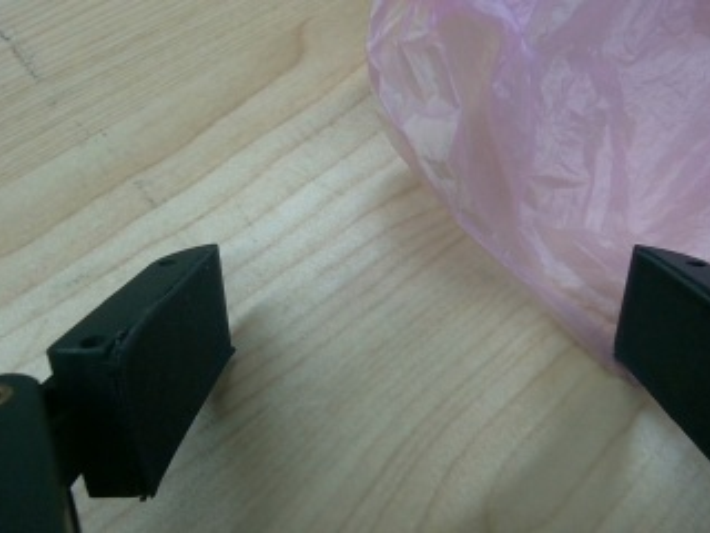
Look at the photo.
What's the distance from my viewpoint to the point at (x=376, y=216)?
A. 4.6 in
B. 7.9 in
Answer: A.
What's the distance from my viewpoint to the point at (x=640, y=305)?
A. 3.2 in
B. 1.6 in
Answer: A.
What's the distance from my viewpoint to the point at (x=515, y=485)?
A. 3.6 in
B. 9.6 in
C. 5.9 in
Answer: A.
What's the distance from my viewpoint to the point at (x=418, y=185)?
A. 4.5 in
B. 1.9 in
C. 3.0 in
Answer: A.
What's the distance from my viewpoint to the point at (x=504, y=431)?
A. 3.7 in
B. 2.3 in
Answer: A.
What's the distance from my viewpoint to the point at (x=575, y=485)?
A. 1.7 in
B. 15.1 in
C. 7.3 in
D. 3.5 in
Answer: D.
